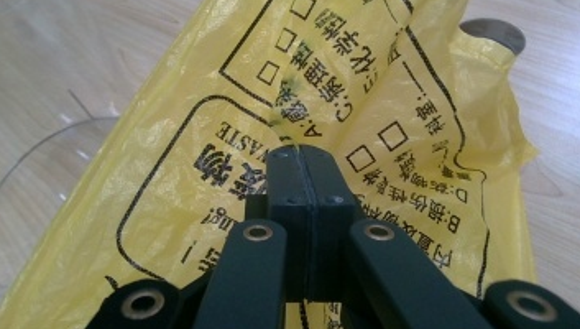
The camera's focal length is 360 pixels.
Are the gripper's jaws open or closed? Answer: Closed, pinching the plastic
How far would I have to move to get from the bag located at (x=347, y=63) to the point at (x=239, y=185) in a straight line? Report lengths in cm. Roughly is fine. Answer in a sentence. Answer: The estimated distance from the point at (x=239, y=185) to the bag located at (x=347, y=63) is 6 centimeters.
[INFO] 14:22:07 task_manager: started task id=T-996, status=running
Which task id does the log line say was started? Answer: The log line says task T-996 was started.
The bag located at (x=347, y=63) is how far from the camera? Report lengths in cm. Roughly is fine. Answer in a sentence. Answer: Relative to the camera, the bag located at (x=347, y=63) sits at a depth of 12 centimeters.
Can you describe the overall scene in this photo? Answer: A black gripper is holding part of a thin yellow plastic bag printed with black Chinese characters, checkboxes and outlines. Beneath it is a pale surface with a wood-grain look, and a round greyish object shows near the upper right.
In terms of distance from the camera, does the point at (x=74, y=170) exceed the point at (x=239, y=185)? Answer yes or no. Answer: Yes
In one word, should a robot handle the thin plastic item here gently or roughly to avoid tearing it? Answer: Gently
